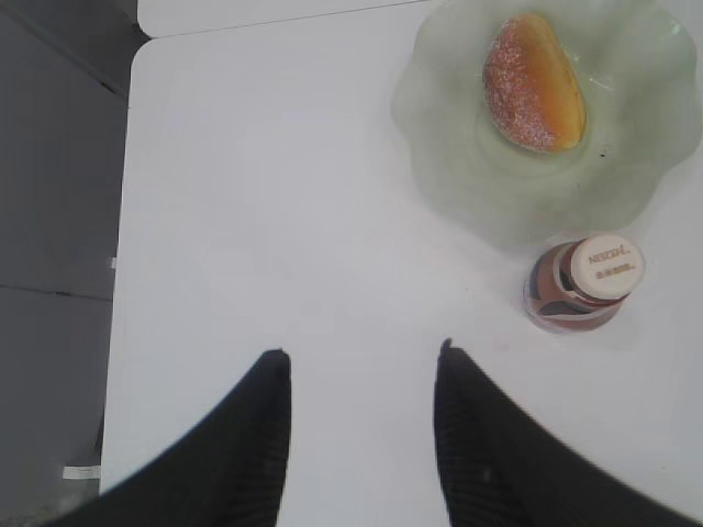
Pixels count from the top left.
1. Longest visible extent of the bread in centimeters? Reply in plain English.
I'd guess 10.8 centimetres.
